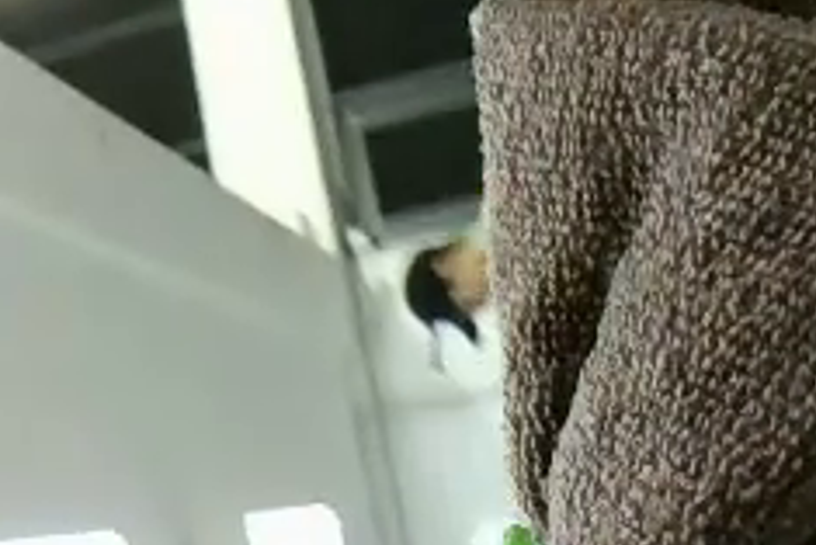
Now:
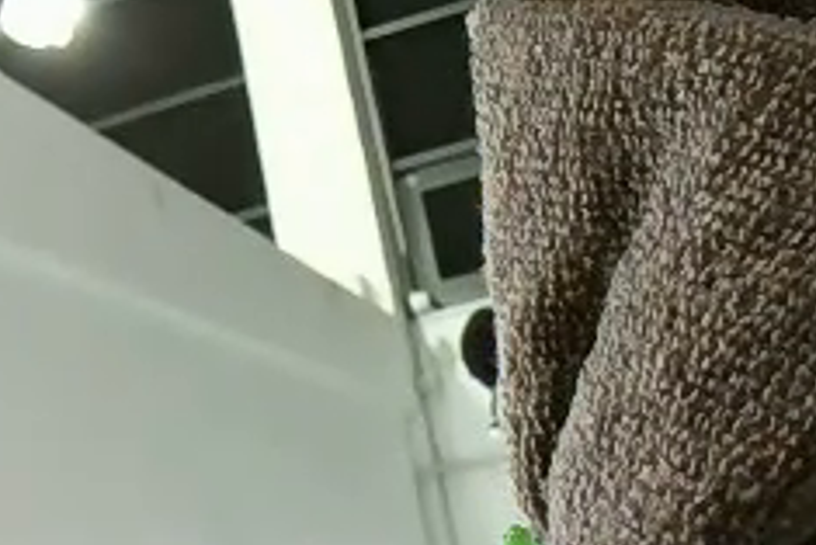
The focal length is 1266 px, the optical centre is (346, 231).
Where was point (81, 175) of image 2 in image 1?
[21, 109]
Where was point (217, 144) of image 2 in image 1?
[153, 76]
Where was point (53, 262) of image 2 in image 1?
out of view
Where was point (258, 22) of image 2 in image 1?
out of view
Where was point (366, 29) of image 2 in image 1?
out of view
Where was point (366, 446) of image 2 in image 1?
[304, 383]
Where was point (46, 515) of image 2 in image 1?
out of view
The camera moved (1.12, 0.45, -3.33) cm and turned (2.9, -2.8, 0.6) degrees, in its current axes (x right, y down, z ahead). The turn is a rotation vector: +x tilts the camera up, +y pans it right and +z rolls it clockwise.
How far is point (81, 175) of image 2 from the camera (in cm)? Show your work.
Match in image 1: (21, 109)
Lens distortion: too large to triangulate
Depth by eye ≈ 370.6 cm
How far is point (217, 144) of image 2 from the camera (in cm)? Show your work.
Match in image 1: (153, 76)
Lens distortion: small
Corrected for the turn = (153, 76) rotated by (-2.9, 2.8, -0.6) degrees = (215, 143)
Parallax in x = 215 - 217 = -2 px, too small to triangulate
Depth by eye ≈ 664.0 cm
